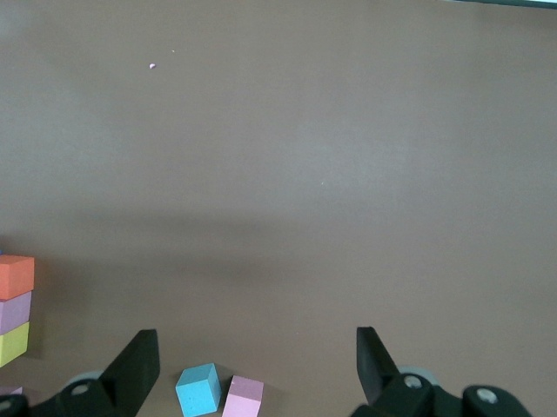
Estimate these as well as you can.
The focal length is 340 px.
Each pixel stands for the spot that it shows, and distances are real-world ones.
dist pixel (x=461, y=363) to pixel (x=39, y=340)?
802 mm

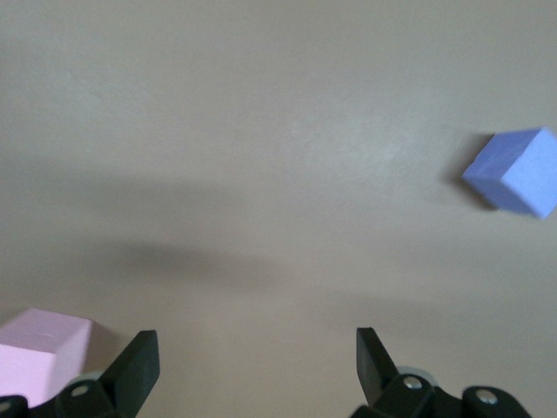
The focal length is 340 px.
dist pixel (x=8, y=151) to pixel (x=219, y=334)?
276 mm

